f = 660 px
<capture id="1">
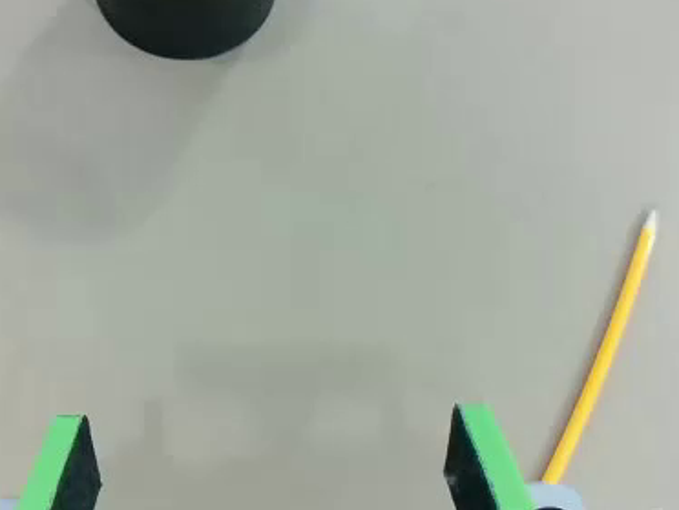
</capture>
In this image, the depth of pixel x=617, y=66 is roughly 13.2 inches.
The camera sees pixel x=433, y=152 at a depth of 11.7 inches.
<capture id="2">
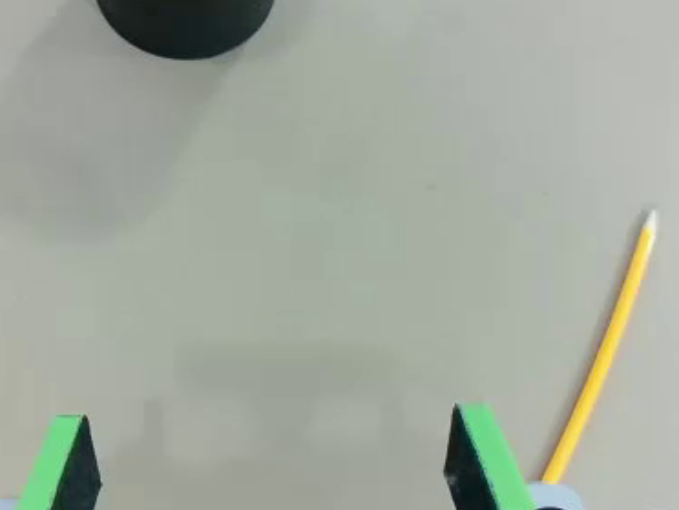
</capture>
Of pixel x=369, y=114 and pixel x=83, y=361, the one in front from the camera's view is pixel x=83, y=361.
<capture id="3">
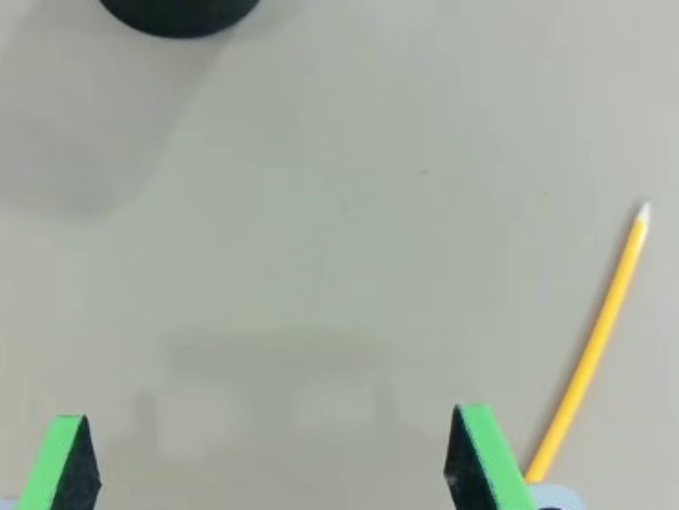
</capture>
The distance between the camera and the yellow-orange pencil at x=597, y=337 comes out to 11.9 inches.
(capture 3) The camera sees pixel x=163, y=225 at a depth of 10.1 inches.
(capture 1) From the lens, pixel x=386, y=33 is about 11.8 inches away.
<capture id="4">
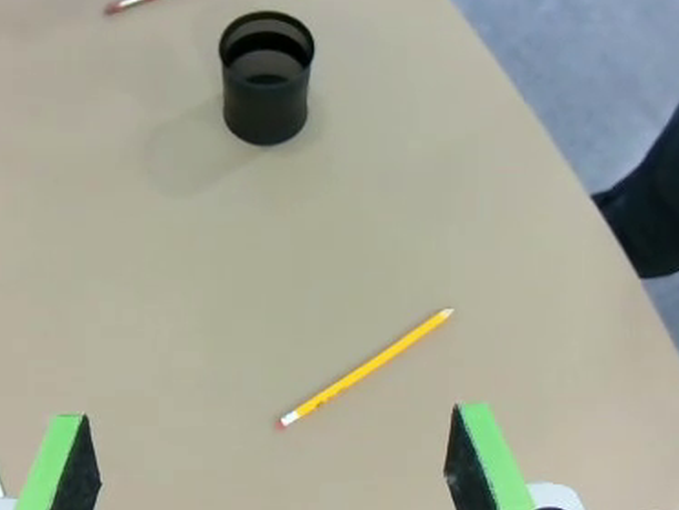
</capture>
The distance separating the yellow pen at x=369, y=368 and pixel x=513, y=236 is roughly 7.4 inches.
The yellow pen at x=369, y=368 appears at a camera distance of 21.6 inches.
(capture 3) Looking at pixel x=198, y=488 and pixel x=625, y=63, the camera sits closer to pixel x=198, y=488.
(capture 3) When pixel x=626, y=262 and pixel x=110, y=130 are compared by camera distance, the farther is pixel x=626, y=262.
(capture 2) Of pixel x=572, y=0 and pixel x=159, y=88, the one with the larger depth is pixel x=572, y=0.
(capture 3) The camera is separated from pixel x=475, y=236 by 11.6 inches.
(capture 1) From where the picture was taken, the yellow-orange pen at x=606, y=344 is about 12.0 inches away.
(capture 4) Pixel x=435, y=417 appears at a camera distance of 21.4 inches.
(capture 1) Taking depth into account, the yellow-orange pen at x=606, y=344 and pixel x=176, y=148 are 8.6 inches apart.
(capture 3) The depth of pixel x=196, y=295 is 10.2 inches.
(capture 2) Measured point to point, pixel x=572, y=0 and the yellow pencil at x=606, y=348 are 7.2 inches apart.
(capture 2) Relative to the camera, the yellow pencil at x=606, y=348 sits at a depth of 12.0 inches.
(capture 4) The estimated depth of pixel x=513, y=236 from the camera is 24.1 inches.
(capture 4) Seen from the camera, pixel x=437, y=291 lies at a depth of 23.0 inches.
